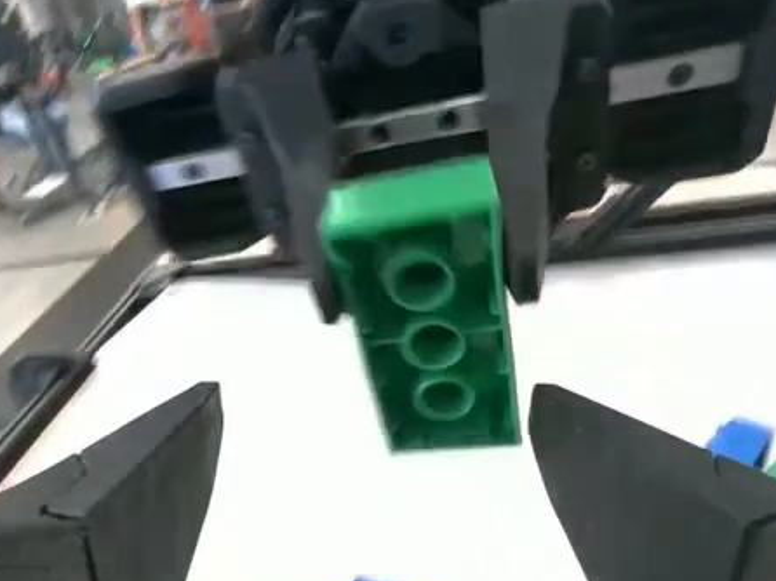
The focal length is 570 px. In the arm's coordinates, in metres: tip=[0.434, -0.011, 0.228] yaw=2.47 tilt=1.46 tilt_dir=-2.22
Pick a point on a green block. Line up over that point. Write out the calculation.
Green block: at (428, 303)
Going straight down, the gripper lands: below the picture
Gap right in the picture: about 0.013 m
Gap up in the picture: about 0.011 m
Picture right, in the arm's axes = (cos(yaw), sin(yaw)) = (cos(2.47), sin(2.47)) = (-0.783, 0.622)
Picture up, in the arm's axes = (-sin(yaw), cos(yaw)) = (-0.622, -0.783)
Move = gap right * picture right + gap up * picture up = 0.013 * (-0.783, 0.622) + 0.011 * (-0.622, -0.783) = (-0.017, -0.001) m
New position = tip + move = (0.434, -0.011) + (-0.017, -0.001) = (0.417, -0.012) m
Distance to move = sqrt((-0.017)^2 + (-0.001)^2) = 0.017 m
Lined up before moving (within 0.02 m)? 0.017 < 0.02, so yes
